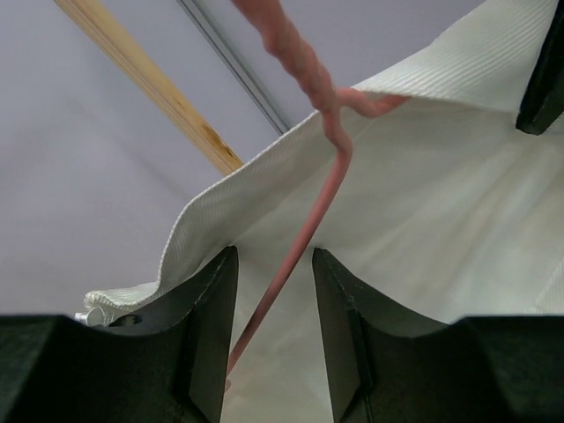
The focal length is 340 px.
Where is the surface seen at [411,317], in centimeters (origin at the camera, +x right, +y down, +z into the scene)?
(2.9, 2.3, 7.7)

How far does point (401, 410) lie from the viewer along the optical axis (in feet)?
0.181

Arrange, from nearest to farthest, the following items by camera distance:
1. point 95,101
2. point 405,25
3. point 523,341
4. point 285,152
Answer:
1. point 523,341
2. point 285,152
3. point 405,25
4. point 95,101

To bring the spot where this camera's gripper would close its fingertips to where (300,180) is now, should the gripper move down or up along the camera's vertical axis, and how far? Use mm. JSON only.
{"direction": "up", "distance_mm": 32}

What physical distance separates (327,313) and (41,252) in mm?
605

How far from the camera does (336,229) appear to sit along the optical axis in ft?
0.466

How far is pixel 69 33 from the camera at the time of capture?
55.9cm

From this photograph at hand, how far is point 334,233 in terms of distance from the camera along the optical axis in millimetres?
143

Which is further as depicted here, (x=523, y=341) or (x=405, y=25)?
(x=405, y=25)

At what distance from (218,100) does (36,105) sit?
348 mm

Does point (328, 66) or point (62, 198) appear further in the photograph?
point (328, 66)

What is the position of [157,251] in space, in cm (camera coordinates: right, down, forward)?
(-25.4, 7.4, 69.2)

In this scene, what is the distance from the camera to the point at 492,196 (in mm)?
138

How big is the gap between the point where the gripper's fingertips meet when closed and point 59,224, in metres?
0.562

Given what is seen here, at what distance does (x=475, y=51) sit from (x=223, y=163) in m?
0.390

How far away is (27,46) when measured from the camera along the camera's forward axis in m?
0.524

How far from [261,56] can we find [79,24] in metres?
0.442

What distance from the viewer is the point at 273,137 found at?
89.1cm

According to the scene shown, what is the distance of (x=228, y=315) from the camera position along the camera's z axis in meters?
0.115

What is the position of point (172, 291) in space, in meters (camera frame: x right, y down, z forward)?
(-0.031, 0.021, 0.096)

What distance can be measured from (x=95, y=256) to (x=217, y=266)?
58.7 cm

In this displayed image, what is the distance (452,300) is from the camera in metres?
0.153

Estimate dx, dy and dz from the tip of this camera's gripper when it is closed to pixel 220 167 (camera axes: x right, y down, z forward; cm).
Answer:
(-8.5, -8.5, 33.1)

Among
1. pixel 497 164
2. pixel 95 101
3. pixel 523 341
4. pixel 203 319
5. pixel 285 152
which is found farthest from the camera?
pixel 95 101

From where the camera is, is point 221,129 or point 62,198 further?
point 221,129

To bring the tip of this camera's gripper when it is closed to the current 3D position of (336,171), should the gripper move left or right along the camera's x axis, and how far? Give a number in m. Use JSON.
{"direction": "right", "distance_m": 0.020}

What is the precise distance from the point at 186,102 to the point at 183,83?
35.6 centimetres
